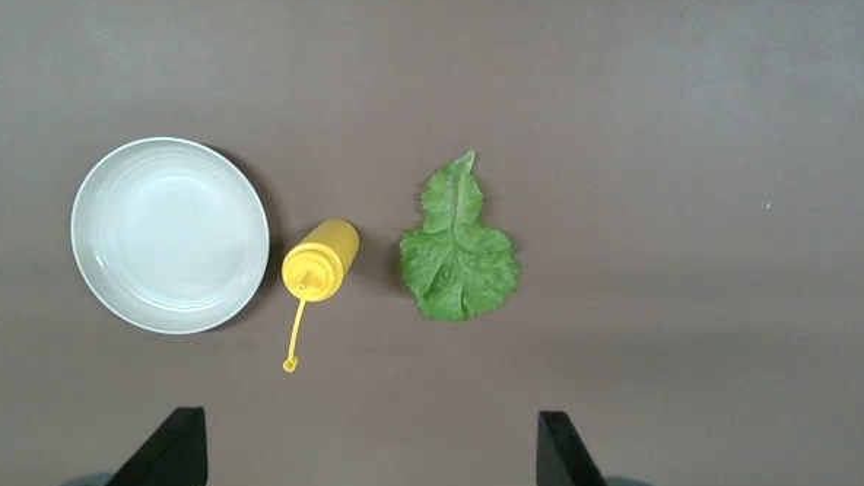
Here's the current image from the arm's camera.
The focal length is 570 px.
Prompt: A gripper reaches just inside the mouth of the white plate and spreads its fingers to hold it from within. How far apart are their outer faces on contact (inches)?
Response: 7.4

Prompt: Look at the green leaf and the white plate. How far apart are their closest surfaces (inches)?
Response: 5.3

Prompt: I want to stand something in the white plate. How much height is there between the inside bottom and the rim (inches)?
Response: 0.8

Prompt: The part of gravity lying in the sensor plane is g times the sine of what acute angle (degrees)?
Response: 11

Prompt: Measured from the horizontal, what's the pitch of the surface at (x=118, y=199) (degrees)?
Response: 17

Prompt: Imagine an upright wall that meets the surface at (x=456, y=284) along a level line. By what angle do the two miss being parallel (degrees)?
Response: 85

